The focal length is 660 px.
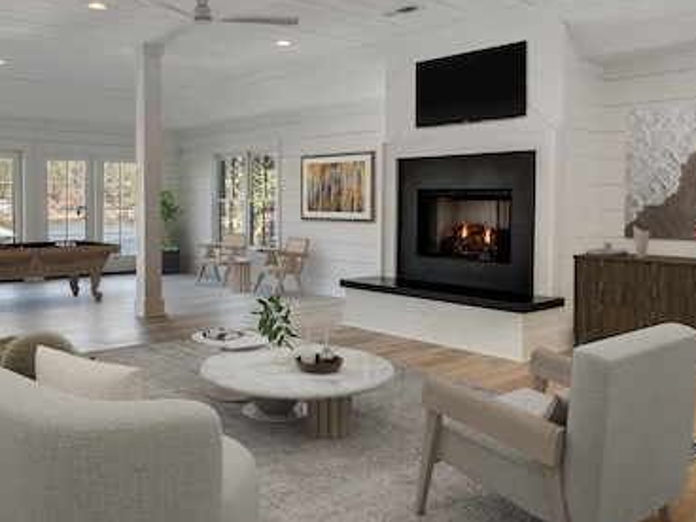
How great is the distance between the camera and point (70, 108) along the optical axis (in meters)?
9.91

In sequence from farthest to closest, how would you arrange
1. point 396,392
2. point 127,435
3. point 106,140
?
1. point 106,140
2. point 396,392
3. point 127,435

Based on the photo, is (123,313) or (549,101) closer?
(549,101)

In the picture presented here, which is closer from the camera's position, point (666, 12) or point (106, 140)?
point (666, 12)

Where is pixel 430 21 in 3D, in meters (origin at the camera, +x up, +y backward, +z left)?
(2.24, -6.11, -0.76)

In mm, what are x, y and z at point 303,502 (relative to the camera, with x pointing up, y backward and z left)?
(-1050, -2942, 204)

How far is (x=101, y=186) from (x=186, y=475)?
1040 centimetres

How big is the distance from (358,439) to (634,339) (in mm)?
1657

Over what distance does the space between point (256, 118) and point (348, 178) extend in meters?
2.23

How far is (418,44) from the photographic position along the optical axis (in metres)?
6.49

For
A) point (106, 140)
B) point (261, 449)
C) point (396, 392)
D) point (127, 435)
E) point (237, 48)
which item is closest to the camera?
point (127, 435)

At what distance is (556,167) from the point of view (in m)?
5.72

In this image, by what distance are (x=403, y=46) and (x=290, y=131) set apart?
3495 mm

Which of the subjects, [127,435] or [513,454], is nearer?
[127,435]

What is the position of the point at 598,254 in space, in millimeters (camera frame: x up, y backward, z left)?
(71, -5860, -2096)

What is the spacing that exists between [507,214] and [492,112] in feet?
3.10

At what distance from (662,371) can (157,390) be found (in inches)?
123

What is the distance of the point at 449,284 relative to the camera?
6.47 metres

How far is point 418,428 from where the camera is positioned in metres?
3.90

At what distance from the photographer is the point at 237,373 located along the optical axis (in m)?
3.69

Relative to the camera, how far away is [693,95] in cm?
580

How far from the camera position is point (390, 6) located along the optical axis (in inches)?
221

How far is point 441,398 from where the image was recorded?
2782 mm
